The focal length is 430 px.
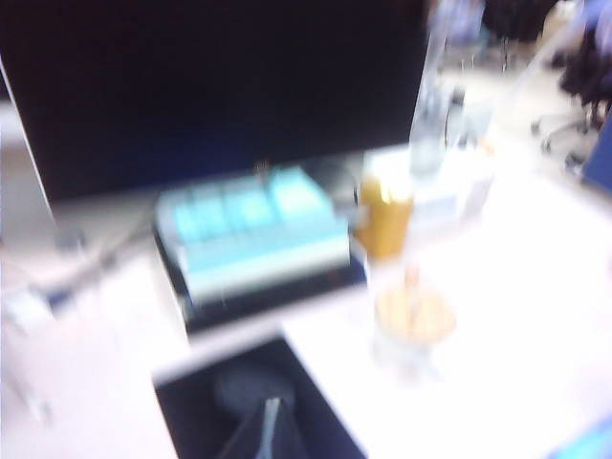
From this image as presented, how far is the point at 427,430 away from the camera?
51.0cm

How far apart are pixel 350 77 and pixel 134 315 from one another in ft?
1.493

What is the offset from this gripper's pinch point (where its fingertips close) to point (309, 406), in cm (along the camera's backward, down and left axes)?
(-42.8, 17.4, -0.3)

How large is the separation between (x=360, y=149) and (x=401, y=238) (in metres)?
0.174

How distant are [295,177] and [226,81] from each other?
29.1cm

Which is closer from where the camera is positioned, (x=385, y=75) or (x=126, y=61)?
(x=126, y=61)

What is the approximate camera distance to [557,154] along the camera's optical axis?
3.067m

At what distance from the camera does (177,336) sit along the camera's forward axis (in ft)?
1.973

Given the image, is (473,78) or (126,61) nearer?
(126,61)

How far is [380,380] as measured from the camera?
56.3cm

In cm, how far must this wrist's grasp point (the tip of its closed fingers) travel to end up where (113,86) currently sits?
46.8

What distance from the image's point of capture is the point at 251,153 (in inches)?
23.47

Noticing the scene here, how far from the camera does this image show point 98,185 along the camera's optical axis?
524 millimetres

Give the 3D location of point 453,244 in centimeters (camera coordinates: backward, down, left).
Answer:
(-81.9, 2.6, -26.3)

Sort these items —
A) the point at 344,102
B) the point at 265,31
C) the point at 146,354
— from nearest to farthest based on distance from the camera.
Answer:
the point at 265,31, the point at 146,354, the point at 344,102

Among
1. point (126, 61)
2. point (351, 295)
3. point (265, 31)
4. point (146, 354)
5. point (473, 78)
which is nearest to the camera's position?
point (126, 61)

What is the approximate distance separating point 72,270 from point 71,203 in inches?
8.77

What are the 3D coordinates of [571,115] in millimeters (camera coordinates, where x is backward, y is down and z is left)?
(-3632, -962, -2141)

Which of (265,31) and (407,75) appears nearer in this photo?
(265,31)

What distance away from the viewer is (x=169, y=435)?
0.486 metres

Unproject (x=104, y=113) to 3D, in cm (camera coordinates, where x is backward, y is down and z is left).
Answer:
(-47.9, -12.9, 23.0)

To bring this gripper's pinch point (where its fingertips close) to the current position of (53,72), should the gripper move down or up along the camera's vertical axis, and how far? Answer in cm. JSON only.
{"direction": "up", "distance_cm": 19.6}

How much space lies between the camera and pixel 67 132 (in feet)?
1.552

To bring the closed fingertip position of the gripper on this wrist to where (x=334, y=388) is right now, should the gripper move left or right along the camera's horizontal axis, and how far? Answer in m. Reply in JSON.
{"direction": "right", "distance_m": 0.034}

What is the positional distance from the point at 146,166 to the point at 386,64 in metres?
0.355

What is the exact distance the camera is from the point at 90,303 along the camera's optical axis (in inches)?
25.24

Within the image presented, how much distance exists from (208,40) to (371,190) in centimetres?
34.8
